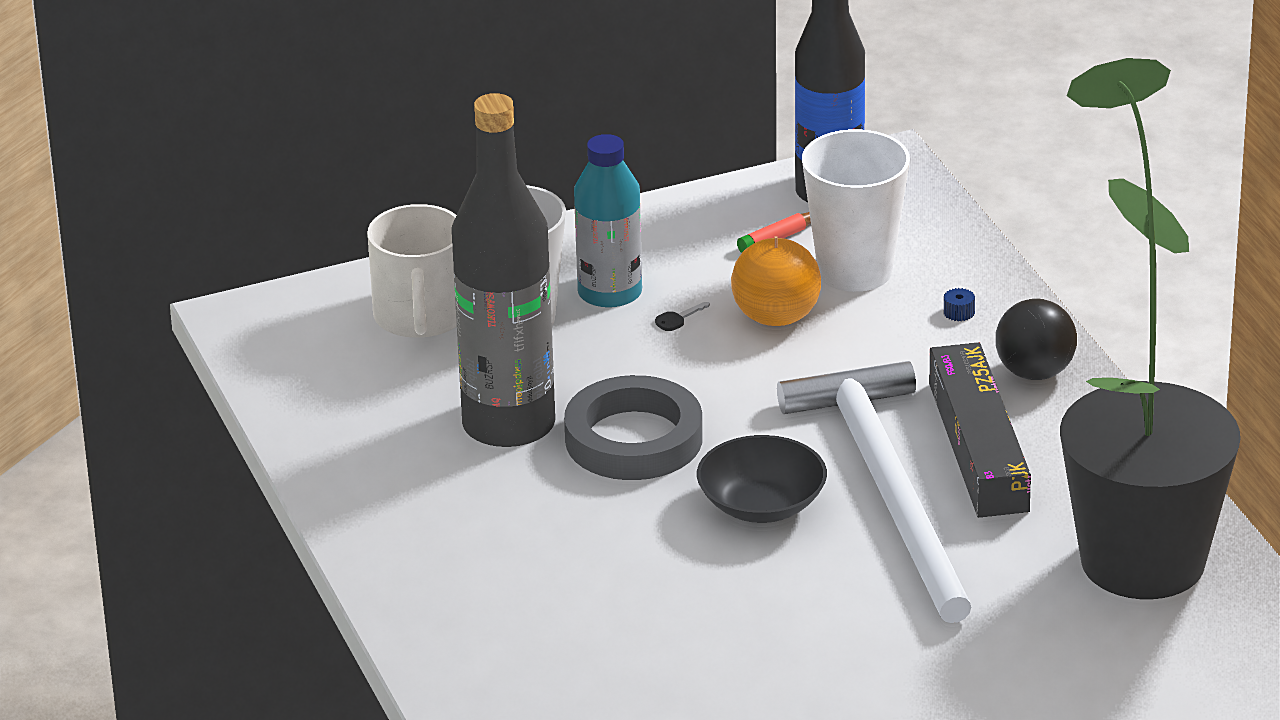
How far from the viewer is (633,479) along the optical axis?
11.602ft

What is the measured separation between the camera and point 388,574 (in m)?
3.44

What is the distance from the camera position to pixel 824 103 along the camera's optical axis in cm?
379.6

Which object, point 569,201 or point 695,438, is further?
point 569,201

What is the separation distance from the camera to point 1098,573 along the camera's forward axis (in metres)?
3.40

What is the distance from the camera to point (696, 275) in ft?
12.38

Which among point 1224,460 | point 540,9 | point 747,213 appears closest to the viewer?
point 1224,460

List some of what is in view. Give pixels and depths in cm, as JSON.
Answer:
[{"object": "gear", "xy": [959, 304], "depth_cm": 370.0}, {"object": "hammer", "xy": [884, 465], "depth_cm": 350.4}]

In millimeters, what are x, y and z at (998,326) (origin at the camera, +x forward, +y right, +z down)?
(3621, 292, -27)

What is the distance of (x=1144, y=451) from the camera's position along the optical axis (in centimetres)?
334.7

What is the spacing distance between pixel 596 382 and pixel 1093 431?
0.45 metres

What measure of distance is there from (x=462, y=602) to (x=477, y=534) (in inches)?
3.39

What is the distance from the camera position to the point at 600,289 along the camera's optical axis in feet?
12.23

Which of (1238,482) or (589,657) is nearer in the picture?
(589,657)

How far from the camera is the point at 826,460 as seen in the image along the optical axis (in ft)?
11.66

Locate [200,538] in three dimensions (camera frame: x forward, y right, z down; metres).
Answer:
(4.335, -0.428, 0.174)

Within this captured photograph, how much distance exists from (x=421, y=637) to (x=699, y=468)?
0.27 m

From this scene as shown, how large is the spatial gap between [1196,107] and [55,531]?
63.91 inches
